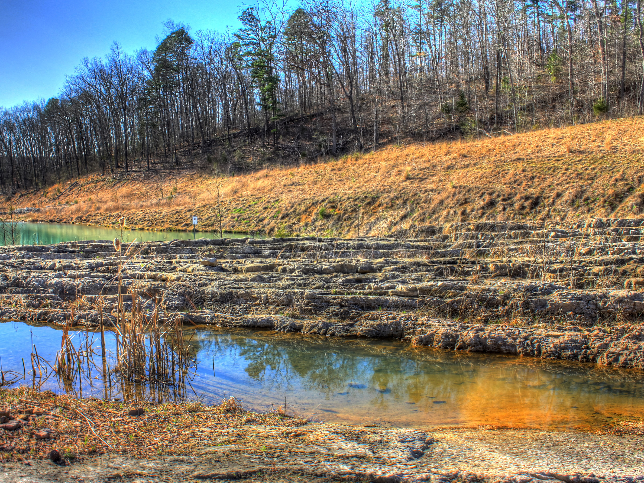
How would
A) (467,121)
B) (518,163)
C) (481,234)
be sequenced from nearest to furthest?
(481,234) < (518,163) < (467,121)

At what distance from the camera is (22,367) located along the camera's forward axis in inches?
268

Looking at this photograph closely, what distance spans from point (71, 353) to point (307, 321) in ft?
14.4

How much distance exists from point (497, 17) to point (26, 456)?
157 feet

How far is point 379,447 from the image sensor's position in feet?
13.2

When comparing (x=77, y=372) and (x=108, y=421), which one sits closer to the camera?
(x=108, y=421)

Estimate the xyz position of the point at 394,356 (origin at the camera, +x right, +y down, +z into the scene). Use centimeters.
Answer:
(128, 204, 765)

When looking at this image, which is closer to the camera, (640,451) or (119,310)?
(640,451)

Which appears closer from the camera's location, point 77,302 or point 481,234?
point 77,302

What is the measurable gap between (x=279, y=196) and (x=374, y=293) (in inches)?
752

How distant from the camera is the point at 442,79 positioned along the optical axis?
5150cm

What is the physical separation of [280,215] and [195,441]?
21.6 meters

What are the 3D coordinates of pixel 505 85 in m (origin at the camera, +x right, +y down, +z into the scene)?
(17.14, -14.62, 41.12)

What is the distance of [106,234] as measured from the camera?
27.7 meters

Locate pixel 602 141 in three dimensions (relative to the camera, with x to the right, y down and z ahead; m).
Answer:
(13.98, -4.98, 22.14)

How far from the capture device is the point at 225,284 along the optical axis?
34.3ft

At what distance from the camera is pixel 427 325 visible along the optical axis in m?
8.33

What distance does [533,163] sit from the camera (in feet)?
70.9

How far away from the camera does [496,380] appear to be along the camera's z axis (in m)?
6.60

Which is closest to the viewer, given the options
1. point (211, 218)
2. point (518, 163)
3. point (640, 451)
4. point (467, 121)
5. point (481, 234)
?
point (640, 451)

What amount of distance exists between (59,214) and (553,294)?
43.2 meters

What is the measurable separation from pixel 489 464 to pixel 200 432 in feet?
8.79

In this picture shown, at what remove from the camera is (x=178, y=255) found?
13.1m
